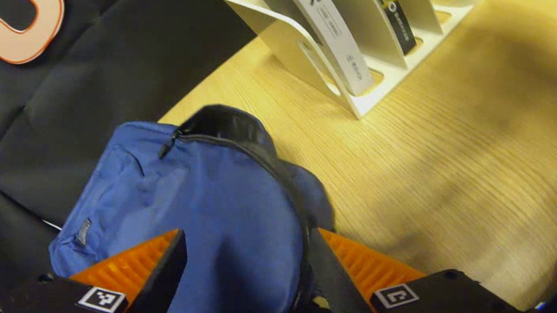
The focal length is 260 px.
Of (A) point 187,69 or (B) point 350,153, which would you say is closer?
(B) point 350,153

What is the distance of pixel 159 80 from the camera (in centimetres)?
57.1

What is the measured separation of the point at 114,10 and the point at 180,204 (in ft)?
1.709

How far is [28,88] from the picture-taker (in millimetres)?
397

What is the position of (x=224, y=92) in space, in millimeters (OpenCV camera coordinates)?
(-110, -149, 502)

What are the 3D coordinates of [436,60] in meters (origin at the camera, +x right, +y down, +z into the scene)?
(0.201, -0.124, 0.251)

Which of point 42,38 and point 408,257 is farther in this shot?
point 42,38

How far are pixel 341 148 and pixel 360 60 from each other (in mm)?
115

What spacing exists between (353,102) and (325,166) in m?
0.083

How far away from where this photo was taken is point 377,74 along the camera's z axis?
291 mm

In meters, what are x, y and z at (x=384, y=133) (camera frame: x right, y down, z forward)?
(0.111, -0.025, 0.250)

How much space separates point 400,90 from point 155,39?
0.540 meters

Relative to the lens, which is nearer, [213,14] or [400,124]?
[400,124]

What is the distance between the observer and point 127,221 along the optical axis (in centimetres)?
25.8

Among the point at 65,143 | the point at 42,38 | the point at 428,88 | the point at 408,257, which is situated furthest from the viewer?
the point at 65,143

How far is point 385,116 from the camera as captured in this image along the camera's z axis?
0.850 ft

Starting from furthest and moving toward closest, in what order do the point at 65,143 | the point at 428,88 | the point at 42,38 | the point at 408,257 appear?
the point at 65,143, the point at 42,38, the point at 428,88, the point at 408,257

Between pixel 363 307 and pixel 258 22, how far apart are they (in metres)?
0.324

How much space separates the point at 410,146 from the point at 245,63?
16.79 inches

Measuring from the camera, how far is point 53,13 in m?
0.310

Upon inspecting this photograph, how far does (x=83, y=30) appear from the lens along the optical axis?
0.387 m

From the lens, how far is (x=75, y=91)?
1.570 feet

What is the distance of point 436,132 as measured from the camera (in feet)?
0.708
